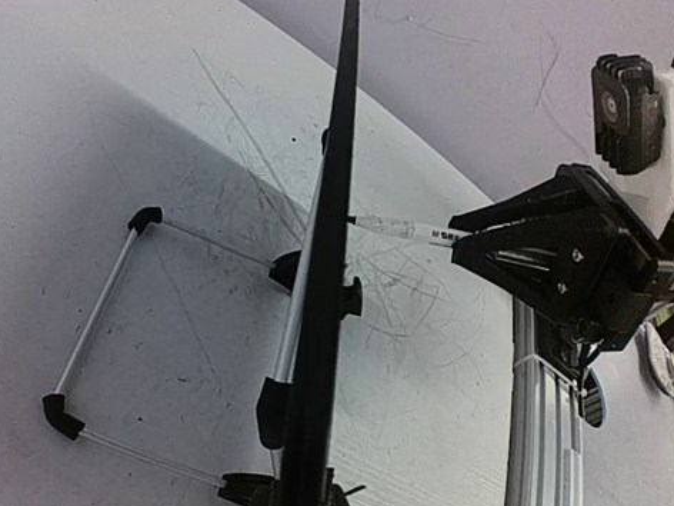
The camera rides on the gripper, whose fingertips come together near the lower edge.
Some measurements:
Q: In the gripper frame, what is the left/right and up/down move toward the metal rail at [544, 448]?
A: 22.7 centimetres to the right, then 24.6 centimetres down
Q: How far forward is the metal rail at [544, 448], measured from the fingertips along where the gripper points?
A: 21.6 centimetres
